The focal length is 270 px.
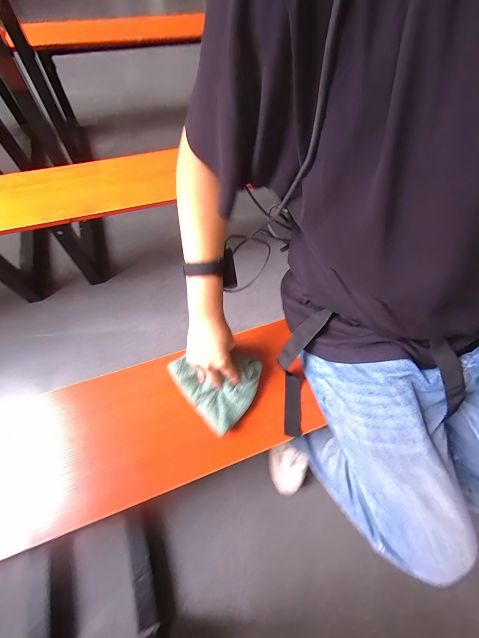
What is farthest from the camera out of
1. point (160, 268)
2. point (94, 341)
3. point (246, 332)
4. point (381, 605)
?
point (160, 268)

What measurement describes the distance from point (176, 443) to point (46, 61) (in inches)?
66.39

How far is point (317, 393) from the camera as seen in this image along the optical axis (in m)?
0.48

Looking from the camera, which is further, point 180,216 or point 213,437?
point 213,437

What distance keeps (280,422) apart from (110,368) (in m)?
0.69

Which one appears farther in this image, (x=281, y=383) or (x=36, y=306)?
(x=36, y=306)

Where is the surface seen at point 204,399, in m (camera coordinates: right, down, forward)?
(-0.066, 0.155, 0.509)

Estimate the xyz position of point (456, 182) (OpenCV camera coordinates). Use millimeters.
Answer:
(144, -91, 176)

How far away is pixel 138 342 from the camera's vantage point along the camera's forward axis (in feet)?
3.24

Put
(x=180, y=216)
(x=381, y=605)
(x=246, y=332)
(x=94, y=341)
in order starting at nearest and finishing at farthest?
(x=180, y=216)
(x=246, y=332)
(x=381, y=605)
(x=94, y=341)

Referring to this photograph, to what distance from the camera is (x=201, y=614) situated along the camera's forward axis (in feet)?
2.20

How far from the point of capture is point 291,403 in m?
0.53

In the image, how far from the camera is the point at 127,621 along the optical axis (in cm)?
67.0

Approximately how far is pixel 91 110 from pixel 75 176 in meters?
1.34

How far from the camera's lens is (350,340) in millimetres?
415

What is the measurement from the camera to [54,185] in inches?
30.37

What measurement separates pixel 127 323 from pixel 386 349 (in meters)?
0.90

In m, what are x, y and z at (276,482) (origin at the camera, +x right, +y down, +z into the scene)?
(0.105, 0.466, 0.756)

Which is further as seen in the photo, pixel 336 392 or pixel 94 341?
pixel 94 341

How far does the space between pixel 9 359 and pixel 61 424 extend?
0.70 m

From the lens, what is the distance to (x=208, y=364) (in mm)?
441

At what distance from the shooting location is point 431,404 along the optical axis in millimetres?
410

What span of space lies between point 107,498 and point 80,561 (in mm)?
512
